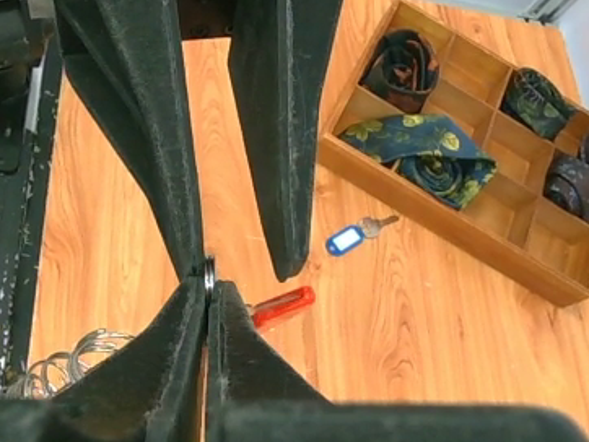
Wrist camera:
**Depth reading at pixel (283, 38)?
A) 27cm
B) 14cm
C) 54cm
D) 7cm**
B)

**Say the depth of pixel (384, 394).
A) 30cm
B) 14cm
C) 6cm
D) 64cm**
D)

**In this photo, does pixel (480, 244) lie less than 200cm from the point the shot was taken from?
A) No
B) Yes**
B)

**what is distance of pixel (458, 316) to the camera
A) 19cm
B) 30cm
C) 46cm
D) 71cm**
D)

